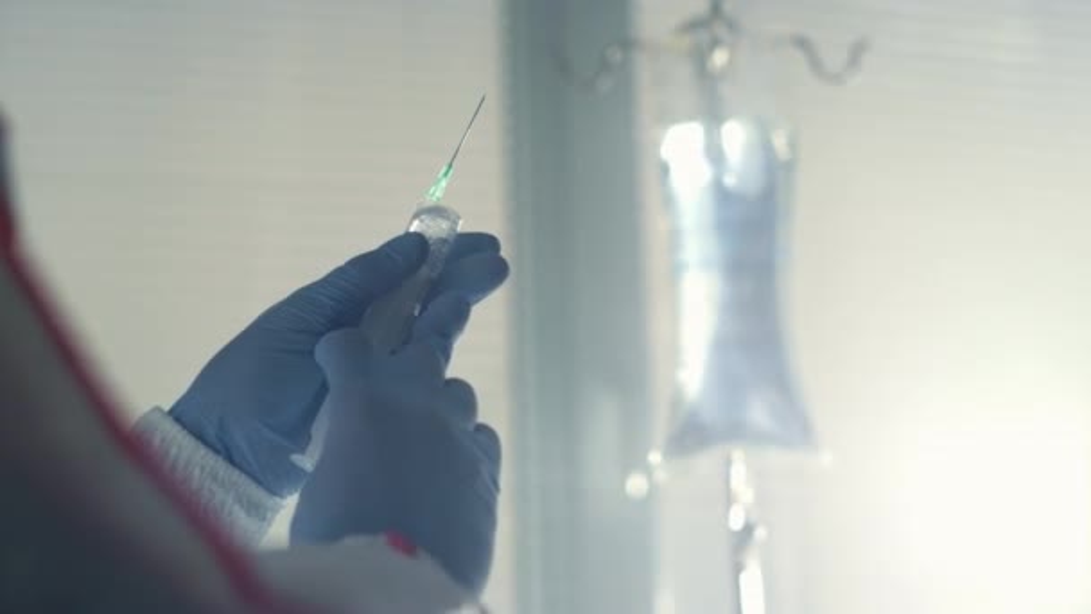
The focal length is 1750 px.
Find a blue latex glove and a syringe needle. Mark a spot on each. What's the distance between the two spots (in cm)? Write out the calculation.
Blue latex glove: at (286, 367), depth ≈ 76.9 cm
Syringe needle: at (449, 164), depth ≈ 76.1 cm
Gap across the image ≈ 11.4 cm
Depth gap = 76.9 - 76.1 = 0.8 cm
Total distance = √(gap across the image² + depth gap²) = √(11.4² + 0.8²) = 11.4 cm
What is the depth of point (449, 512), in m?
0.60
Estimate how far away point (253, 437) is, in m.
0.76
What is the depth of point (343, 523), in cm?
58.0
